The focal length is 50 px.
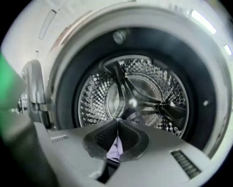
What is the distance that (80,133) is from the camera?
50mm

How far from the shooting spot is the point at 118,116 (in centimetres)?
49.9

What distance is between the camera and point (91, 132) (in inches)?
2.23

